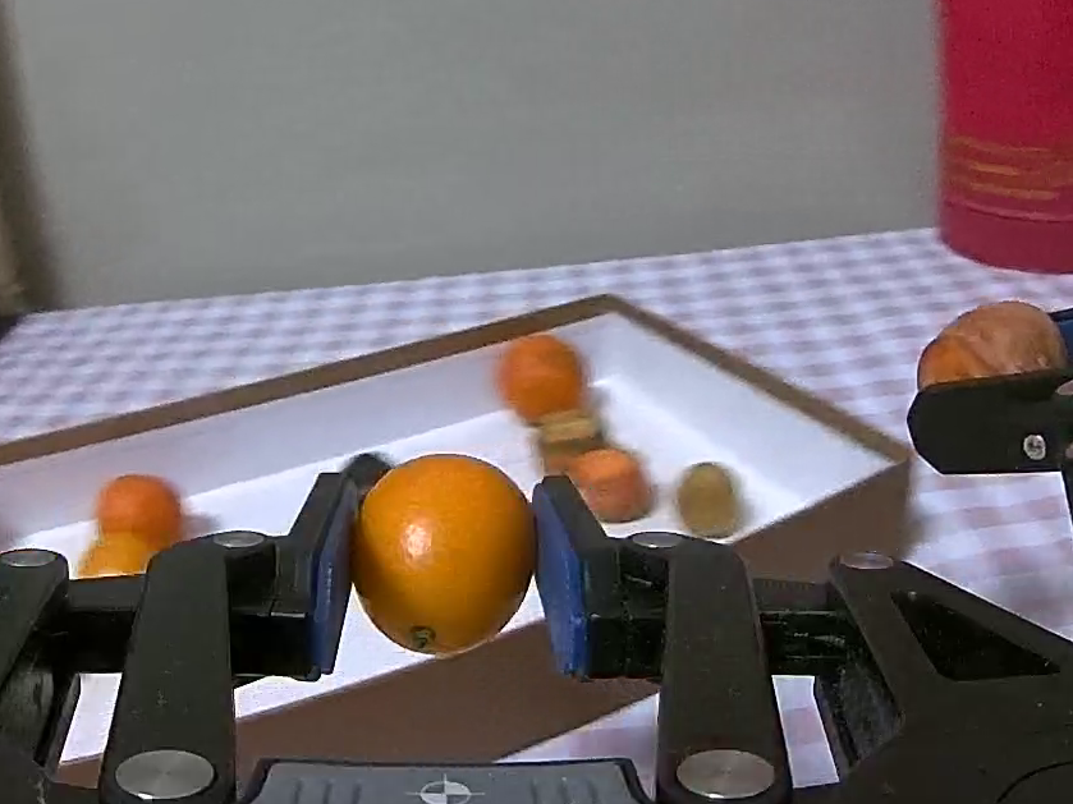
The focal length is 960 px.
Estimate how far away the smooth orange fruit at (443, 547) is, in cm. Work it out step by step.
Real span ≈ 3.0 cm
Opposite edges: (443, 455), (443, 653)
Span in pixels = 653 − 455 = 198 px
Depth = focal length × real span / span in pixels = 960 × 3.0 / 198 = 14.5 cm
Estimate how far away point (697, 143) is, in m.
0.666
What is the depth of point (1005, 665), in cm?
7.4
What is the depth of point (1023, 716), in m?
0.061
